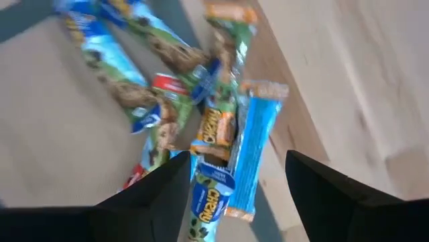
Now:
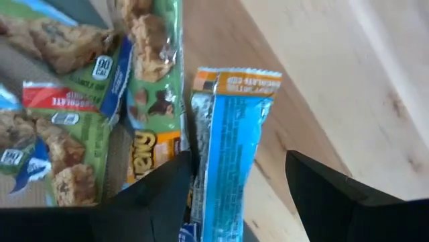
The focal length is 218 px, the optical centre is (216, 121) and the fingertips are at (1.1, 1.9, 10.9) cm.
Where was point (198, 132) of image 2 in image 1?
[240, 116]
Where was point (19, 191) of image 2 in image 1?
[137, 132]
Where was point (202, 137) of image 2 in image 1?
[242, 119]
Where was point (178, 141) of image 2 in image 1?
[232, 119]
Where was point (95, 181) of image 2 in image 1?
[178, 135]
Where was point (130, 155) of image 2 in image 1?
[202, 122]
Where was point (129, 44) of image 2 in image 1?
[217, 62]
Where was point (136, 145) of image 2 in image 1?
[209, 116]
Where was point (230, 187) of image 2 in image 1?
[254, 149]
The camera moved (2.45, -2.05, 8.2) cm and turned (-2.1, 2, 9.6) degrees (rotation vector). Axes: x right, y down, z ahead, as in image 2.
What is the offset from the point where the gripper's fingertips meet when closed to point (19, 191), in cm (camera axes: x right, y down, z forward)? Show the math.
Same point in image 1: (137, 132)
Lens distortion: small
Corrected for the turn = (137, 132) rotated by (2.1, -2, -9.6) degrees = (131, 138)
Parallax in x = 131 - 19 = 112 px
Pixels from centre = 131 - 216 = -85 px
Depth = (focal length · move right - pixels from centre · move ahead) / parallax = (218 · 2.45 - (-85) · 8.2) / 112 = (534.1 - (-697)) / 112 = 1231.1 / 112 = 11.0 cm
Right of the camera ≈ -10.1 cm
Down from the camera ≈ 3.5 cm
From the fingertips = (right, down, depth) - fingertips = (-10.1, 3.5, 11.0) - (1.1, 1.9, 10.9) = (-11.2, 1.6, 0.1) cm
Between the fingers? no
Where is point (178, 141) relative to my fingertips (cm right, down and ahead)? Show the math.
Same point in image 1: (232, 119)
Lens distortion: small
Corrected for the turn = (232, 119) rotated by (2.1, -2, -9.6) degrees = (223, 109)
Parallax in x = 223 - 178 = 45 px
Pixels from centre = 223 - 216 = 7 px
Depth = (focal length · move right - pixels from centre · move ahead) / parallax = (218 · 2.45 - 7 · 8.2) / 45 = (534.1 - 57.4) / 45 = 476.7 / 45 = 10.6 cm
Right of the camera = (x - centre x) · depth / focal length = (178 - 216) · 10.6 / 218 = -1.8 cm
Down from the camera = (y - centre y) · depth / focal length = (141 - 121) · 10.6 / 218 = 1.0 cm
From the fingertips = (right, down, depth) - fingertips = (-1.8, 1.0, 10.6) - (1.1, 1.9, 10.9) = (-2.9, -0.9, -0.3) cm
Between the fingers? maybe
